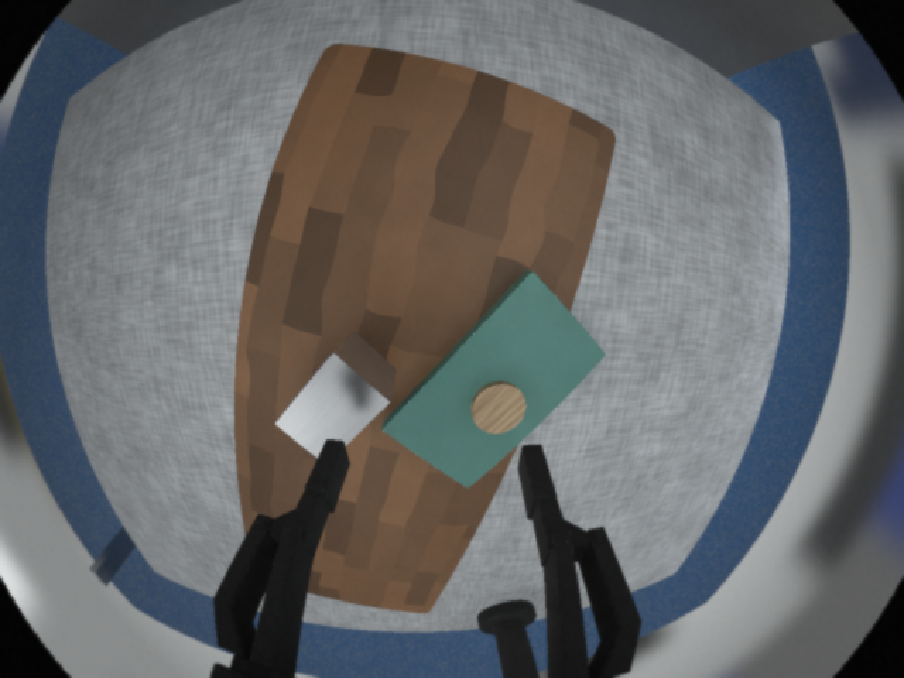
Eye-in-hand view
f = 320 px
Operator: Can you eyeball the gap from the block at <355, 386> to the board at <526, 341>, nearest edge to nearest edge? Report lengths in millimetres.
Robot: About 20mm.
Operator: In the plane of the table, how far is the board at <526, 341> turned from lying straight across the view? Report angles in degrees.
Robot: About 47°.
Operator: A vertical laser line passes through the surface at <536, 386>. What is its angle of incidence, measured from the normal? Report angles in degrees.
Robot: About 0°.
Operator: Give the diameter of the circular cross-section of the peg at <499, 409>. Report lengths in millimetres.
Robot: About 42mm.
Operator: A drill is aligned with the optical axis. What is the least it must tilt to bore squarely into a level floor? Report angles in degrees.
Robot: About 15°.
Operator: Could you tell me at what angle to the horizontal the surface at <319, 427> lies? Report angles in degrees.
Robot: About 0°.
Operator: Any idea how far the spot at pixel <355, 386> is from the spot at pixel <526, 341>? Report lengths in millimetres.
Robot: About 125mm.
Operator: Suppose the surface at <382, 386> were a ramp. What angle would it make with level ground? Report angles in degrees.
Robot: About 89°.
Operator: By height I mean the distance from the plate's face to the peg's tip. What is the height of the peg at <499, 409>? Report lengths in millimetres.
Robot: About 7mm.
